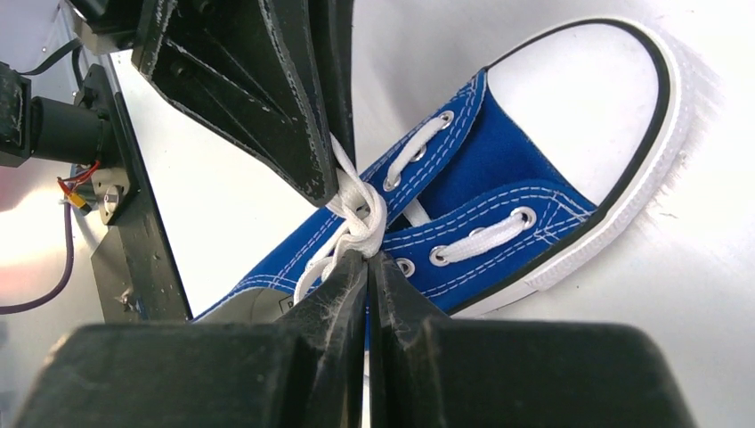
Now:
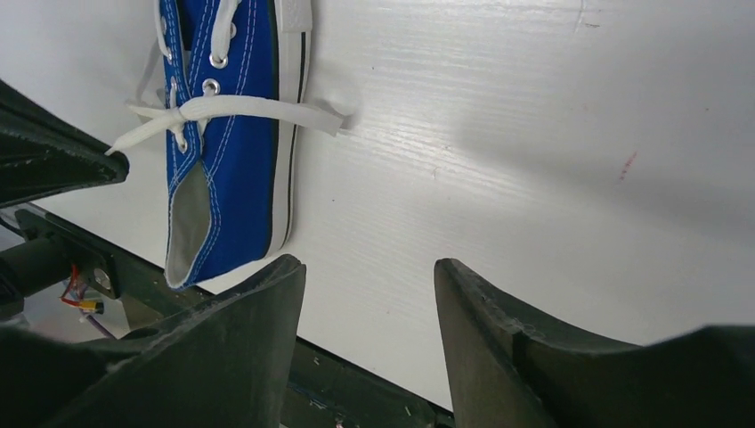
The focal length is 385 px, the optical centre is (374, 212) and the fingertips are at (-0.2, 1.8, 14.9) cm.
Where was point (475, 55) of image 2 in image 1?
out of view
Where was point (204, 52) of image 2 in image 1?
[434, 239]
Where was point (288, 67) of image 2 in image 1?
[491, 306]
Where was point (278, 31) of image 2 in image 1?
[520, 279]
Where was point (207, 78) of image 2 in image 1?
[409, 259]
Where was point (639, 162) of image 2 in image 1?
out of view
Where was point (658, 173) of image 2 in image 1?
out of view
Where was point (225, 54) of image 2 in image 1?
[452, 261]
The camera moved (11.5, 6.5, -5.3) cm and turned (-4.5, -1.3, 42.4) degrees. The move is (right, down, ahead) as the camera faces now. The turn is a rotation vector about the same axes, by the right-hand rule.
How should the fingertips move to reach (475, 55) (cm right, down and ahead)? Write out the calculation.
In image 1: out of view, so can't triangulate
Depth ≈ 19.2 cm
Right of the camera = (x − centre x) × depth ÷ focal length = (475 − 374) × 19.2 ÷ 385 = 5.0 cm
Down from the camera = (y − centre y) × depth ÷ focal length = (55 − 212) × 19.2 ÷ 385 = -7.8 cm
Offset = (right, down, depth) − fingertips = (5.0, -7.8, 19.2) − (-0.2, 1.8, 14.9) = (5.2, -9.6, 4.3) cm
Between the fingers? no
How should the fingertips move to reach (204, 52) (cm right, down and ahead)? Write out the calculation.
In image 1: (434, 239)
Lens distortion: small
Corrected for the turn = (434, 239) rotated by (4.5, 1.3, -42.4) degrees = (434, 161)
Parallax in x = 434 − 204 = 230 px
Pixels from centre = 434 − 374 = 60 px
Depth = (focal length × move right − pixels from centre × move ahead) ÷ parallax = (385 × 11.5 − 60 × (-5.3)) ÷ 230 = (4427.5 − (-318)) ÷ 230 = 4745.5 ÷ 230 = 20.6 cm
Right of the camera = (x − centre x) × depth ÷ focal length = (204 − 374) × 20.6 ÷ 385 = -9.1 cm
Down from the camera = (y − centre y) × depth ÷ focal length = (52 − 212) × 20.6 ÷ 385 = -8.6 cm
Offset = (right, down, depth) − fingertips = (-9.1, -8.6, 20.6) − (-0.2, 1.8, 14.9) = (-8.9, -10.4, 5.7) cm
Between the fingers? no
